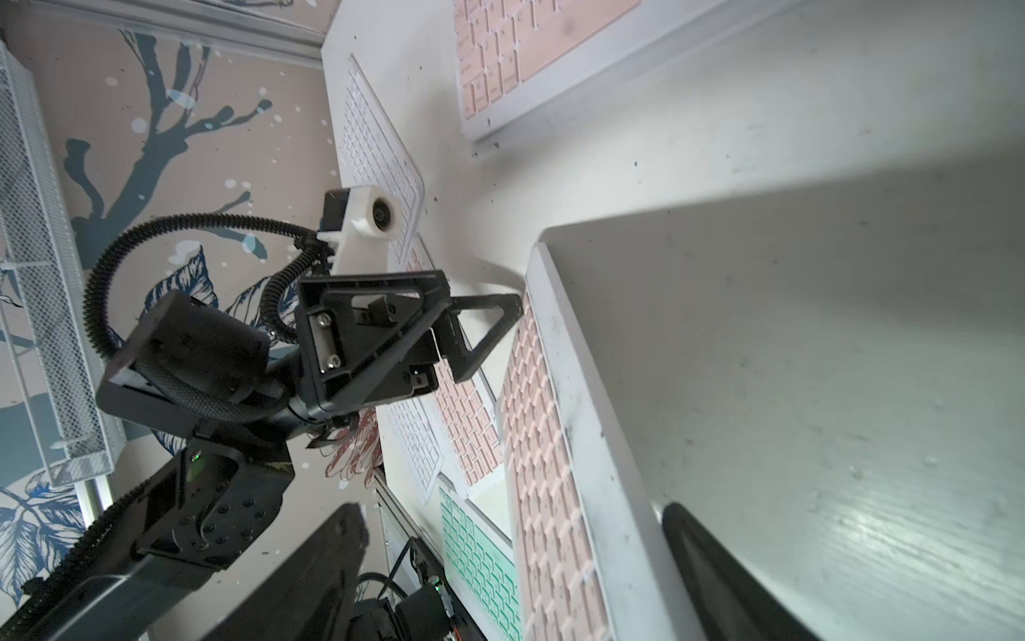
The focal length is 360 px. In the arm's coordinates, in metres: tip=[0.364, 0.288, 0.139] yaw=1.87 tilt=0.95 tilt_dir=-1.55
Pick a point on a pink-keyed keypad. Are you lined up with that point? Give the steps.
Pink-keyed keypad: pixel (553, 599)
Where the gripper would land if lowered vertically: (592, 475)
Gap right in the picture: about -0.012 m
Gap up in the picture: about -0.055 m
Picture right, in the arm's axes = (cos(yaw), sin(yaw)) = (cos(1.87), sin(1.87)) = (-0.295, 0.956)
Picture up, in the arm's axes = (-sin(yaw), cos(yaw)) = (-0.956, -0.295)
Move = gap right * picture right + gap up * picture up = -0.012 * (-0.295, 0.956) + (-0.055) * (-0.956, -0.295) = (0.056, 0.005) m
Target = tip + move = (0.364, 0.288) + (0.056, 0.005) = (0.420, 0.293) m
Distance to move = sqrt(0.056^2 + 0.005^2) = 0.056 m
Lined up (within 0.02 m)? 0.056 >= 0.02, so no
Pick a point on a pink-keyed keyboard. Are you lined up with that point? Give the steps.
Pink-keyed keyboard: pixel (514, 36)
Where the gripper would land if lowered vertically: (592, 475)
Gap right in the picture: about -0.137 m
Gap up in the picture: about 0.175 m
Picture right, in the arm's axes = (cos(yaw), sin(yaw)) = (cos(1.87), sin(1.87)) = (-0.295, 0.956)
Picture up, in the arm's axes = (-sin(yaw), cos(yaw)) = (-0.956, -0.295)
Move = gap right * picture right + gap up * picture up = -0.137 * (-0.295, 0.956) + 0.175 * (-0.956, -0.295) = (-0.127, -0.183) m
Target = tip + move = (0.364, 0.288) + (-0.127, -0.183) = (0.237, 0.105) m
Distance to move = sqrt((-0.127)^2 + (-0.183)^2) = 0.223 m
Lined up (within 0.02 m)? 0.223 >= 0.02, so no
